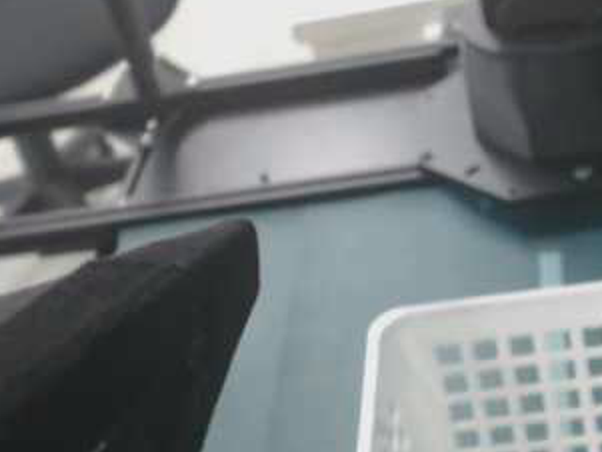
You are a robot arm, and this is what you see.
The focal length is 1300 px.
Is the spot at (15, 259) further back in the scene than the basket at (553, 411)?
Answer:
Yes.
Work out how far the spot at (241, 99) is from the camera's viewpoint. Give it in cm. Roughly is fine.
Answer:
97 centimeters.
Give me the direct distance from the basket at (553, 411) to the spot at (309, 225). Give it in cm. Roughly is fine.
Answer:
29 centimeters.
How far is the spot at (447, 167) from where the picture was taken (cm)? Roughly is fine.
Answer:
80 centimeters.
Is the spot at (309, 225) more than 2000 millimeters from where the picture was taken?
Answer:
No.
